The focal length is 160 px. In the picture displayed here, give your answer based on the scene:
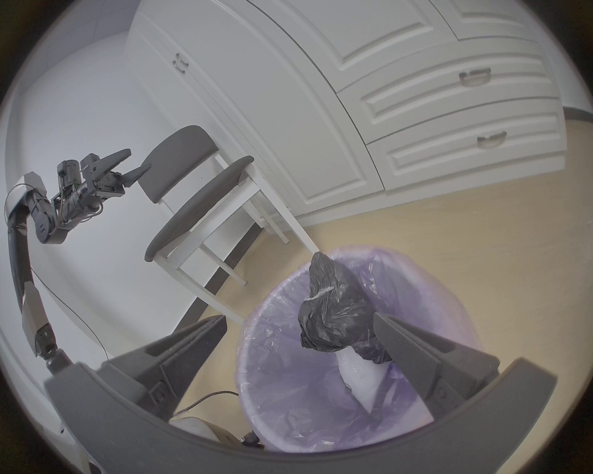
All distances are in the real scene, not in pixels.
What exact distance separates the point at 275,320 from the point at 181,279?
1.039 feet

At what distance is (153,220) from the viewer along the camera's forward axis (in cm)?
77.7

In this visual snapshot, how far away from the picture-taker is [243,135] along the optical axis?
1.982ft

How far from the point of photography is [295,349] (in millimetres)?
206

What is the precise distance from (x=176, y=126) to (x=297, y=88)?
0.796 m

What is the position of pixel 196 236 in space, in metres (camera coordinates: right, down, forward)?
(-0.253, -0.001, 0.366)

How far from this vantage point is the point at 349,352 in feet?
0.584

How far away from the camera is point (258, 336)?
0.656ft

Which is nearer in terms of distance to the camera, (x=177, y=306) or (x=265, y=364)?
(x=265, y=364)

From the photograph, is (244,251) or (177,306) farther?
(244,251)

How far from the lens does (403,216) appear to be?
504 mm

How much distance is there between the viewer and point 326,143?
19.86 inches

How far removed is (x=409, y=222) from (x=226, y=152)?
853 millimetres

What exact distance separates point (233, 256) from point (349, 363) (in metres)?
1.089

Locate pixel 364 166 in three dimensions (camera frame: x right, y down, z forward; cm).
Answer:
(23.9, -24.4, 50.5)

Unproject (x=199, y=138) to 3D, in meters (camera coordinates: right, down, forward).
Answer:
(-0.430, -0.443, 0.580)

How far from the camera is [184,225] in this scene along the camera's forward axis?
14.45 inches

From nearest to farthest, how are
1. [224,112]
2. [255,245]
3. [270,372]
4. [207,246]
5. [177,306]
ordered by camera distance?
[270,372] < [224,112] < [177,306] < [207,246] < [255,245]

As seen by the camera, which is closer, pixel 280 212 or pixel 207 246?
pixel 280 212

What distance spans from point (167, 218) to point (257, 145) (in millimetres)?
732

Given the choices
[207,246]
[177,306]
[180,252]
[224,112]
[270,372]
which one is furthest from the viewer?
[207,246]

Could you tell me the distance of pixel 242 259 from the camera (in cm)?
112.4

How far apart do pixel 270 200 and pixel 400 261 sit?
0.359m
